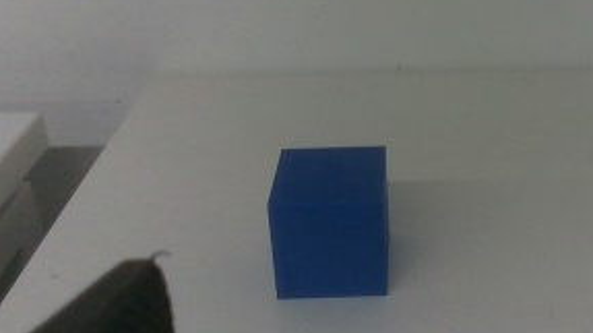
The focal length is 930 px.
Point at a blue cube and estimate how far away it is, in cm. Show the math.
Position in the image: (329, 185)
Edges: (326, 150), (332, 296)
Span in the image = sqrt((332 - 326)^2 + (296 - 150)^2) = 146 px
True span ≈ 6.8 cm
Distance from the camera = focal length * true span / span in the image = 930 * 6.8 / 146 = 43.3 cm
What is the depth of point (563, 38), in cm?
63.6
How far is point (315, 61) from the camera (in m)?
0.65
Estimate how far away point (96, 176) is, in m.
0.53
